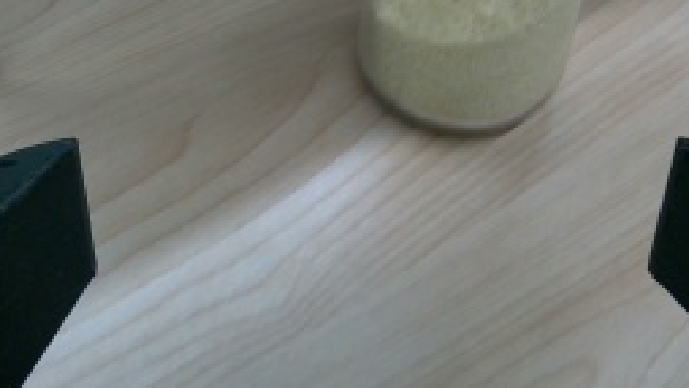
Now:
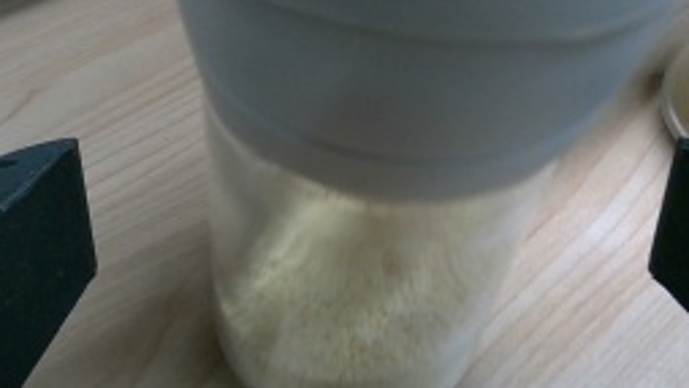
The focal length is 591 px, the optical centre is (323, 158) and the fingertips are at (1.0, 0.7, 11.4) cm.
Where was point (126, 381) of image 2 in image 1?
[290, 107]
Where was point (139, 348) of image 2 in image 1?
[297, 89]
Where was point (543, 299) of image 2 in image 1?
[616, 70]
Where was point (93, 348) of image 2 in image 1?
[260, 90]
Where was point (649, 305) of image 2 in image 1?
out of view
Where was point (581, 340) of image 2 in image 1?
[647, 96]
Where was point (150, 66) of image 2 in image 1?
out of view
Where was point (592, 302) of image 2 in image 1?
[657, 73]
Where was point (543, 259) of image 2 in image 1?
[616, 45]
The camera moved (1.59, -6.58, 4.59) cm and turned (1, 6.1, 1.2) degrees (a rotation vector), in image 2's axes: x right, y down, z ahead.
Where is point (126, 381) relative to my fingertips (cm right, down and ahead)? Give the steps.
Match in image 1: (290, 107)
Lens distortion: small
Corrected for the turn = (290, 107) rotated by (-1, -6.1, -1.2) degrees = (225, 118)
Parallax in y = 118 − 381 = -263 px
Pixels from centre = 118 − 158 = -40 px
Depth = (focal length × move down − pixels from centre × move ahead) ÷ parallax = (591 × (-6.58) − (-40) × 4.59) ÷ (-263) = (-3888.78 − (-183.6)) ÷ (-263) = -3705.18 ÷ (-263) = 14.1 cm
Right of the camera = (x − centre x) × depth ÷ focal length = (126 − 323) × 14.1 ÷ 591 = -4.7 cm
Down from the camera = (y − centre y) × depth ÷ focal length = (381 − 158) × 14.1 ÷ 591 = 5.3 cm
Offset = (right, down, depth) − fingertips = (-4.7, 5.3, 14.1) − (1.0, 0.7, 11.4) = (-5.7, 4.6, 2.7) cm
Between the fingers? no
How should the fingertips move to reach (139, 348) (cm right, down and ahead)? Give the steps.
Match in image 1: (297, 89)
Lens distortion: small
Corrected for the turn = (297, 89) rotated by (-1, -6.1, -1.2) degrees = (232, 100)
Parallax in y = 100 − 348 = -248 px
Pixels from centre = 100 − 158 = -58 px
Depth = (focal length × move down − pixels from centre × move ahead) ÷ parallax = (591 × (-6.58) − (-58) × 4.59) ÷ (-248) = (-3888.78 − (-266.22)) ÷ (-248) = -3622.56 ÷ (-248) = 14.6 cm
Right of the camera = (x − centre x) × depth ÷ focal length = (139 − 323) × 14.6 ÷ 591 = -4.5 cm
Down from the camera = (y − centre y) × depth ÷ focal length = (348 − 158) × 14.6 ÷ 591 = 4.7 cm
Offset = (right, down, depth) − fingertips = (-4.5, 4.7, 14.6) − (1.0, 0.7, 11.4) = (-5.5, 4.0, 3.2) cm
Between the fingers? no
